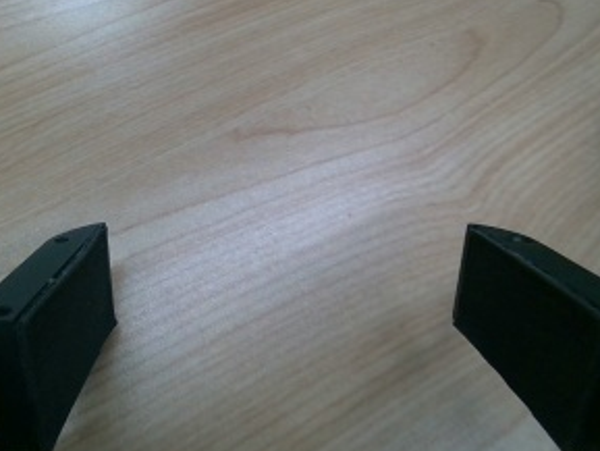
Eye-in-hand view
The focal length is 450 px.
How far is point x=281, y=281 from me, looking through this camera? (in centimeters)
11 cm
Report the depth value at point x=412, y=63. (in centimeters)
15 cm
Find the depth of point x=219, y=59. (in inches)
5 in
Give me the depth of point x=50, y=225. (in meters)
0.10 m
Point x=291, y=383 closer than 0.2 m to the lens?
yes
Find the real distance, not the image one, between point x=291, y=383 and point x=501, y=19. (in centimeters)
15 cm
